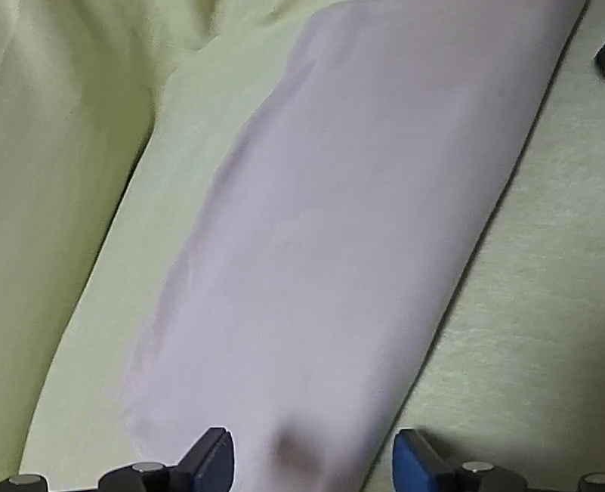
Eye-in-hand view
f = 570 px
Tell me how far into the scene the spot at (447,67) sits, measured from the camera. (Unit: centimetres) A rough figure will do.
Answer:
The range from the camera to the spot at (447,67) is 24 centimetres.
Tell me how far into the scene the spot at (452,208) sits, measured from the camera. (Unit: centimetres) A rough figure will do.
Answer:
The range from the camera to the spot at (452,208) is 20 centimetres.
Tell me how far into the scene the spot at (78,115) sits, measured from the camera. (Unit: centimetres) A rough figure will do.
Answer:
The range from the camera to the spot at (78,115) is 60 centimetres.
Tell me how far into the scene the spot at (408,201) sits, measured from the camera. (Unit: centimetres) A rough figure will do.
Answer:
The range from the camera to the spot at (408,201) is 22 centimetres.
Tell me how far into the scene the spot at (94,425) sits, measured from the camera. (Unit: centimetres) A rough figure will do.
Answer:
The range from the camera to the spot at (94,425) is 41 centimetres.
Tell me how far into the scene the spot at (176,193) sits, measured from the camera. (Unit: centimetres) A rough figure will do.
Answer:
The range from the camera to the spot at (176,193) is 48 centimetres.
